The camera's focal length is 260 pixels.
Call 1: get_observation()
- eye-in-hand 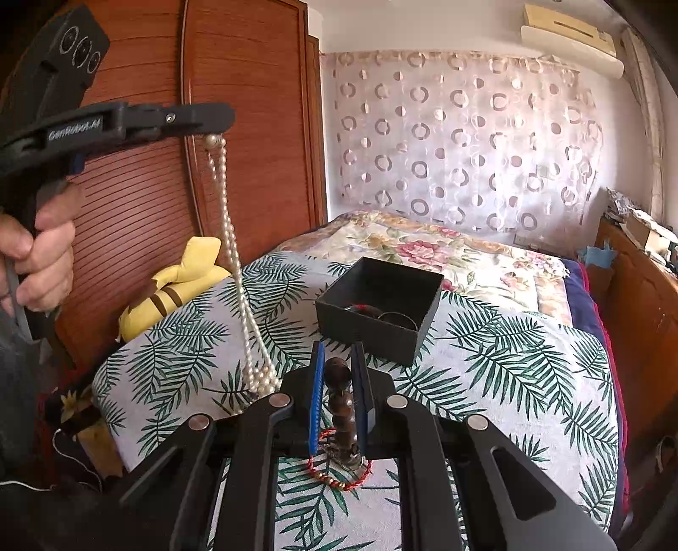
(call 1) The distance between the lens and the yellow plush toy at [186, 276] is 0.63 meters.
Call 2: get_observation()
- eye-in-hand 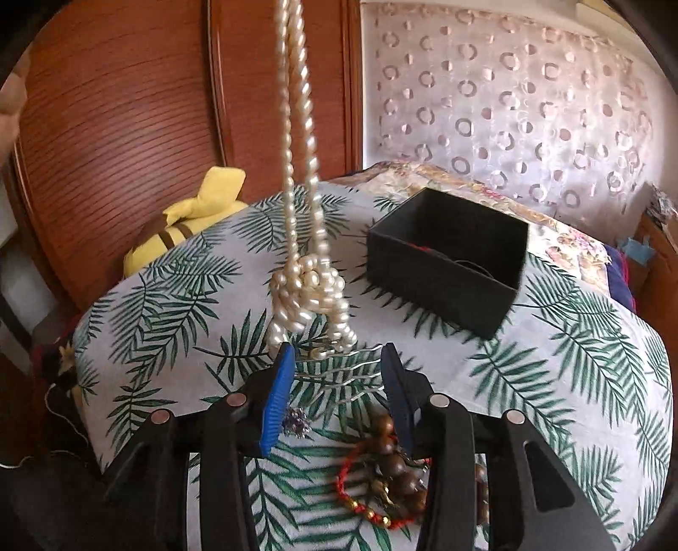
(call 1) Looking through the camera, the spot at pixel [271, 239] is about 1.25 meters away.
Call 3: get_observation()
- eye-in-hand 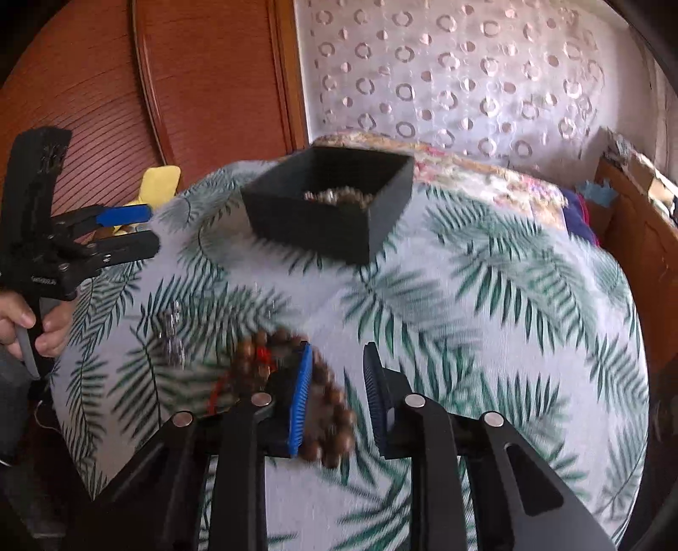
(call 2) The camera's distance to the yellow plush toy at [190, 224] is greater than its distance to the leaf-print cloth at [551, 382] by 0.40 meters.
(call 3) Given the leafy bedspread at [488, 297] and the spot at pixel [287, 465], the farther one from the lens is the leafy bedspread at [488, 297].
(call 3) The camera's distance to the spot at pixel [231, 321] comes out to 0.18 meters.
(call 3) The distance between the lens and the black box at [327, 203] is 0.18 meters.
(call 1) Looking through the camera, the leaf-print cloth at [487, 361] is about 0.27 meters away.
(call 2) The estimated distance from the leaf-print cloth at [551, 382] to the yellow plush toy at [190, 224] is 0.70 meters.
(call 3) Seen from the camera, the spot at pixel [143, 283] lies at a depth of 0.23 meters.
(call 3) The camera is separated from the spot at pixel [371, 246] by 0.19 meters.
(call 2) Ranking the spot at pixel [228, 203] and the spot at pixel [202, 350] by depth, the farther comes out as the spot at pixel [228, 203].
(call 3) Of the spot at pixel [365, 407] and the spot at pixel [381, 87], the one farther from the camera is the spot at pixel [381, 87].
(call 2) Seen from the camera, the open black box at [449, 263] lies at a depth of 0.17 meters.
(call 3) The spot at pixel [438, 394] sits 0.14 meters from the camera.
